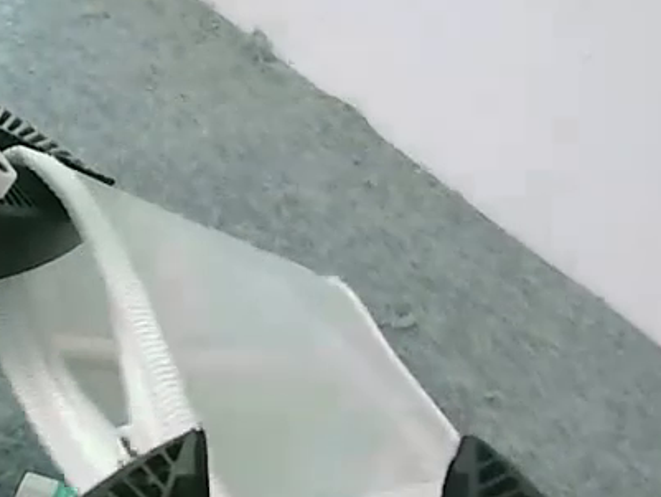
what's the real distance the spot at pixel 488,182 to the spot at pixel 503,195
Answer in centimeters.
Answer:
roughly 1.5 cm
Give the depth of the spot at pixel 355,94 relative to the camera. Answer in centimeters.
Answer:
roughly 59.4 cm
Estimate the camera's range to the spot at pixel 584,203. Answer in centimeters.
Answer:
roughly 50.8 cm
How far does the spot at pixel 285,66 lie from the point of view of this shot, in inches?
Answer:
roughly 23.7 in
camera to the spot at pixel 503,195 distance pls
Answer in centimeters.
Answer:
roughly 53.8 cm
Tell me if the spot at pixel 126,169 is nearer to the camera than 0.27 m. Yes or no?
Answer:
no
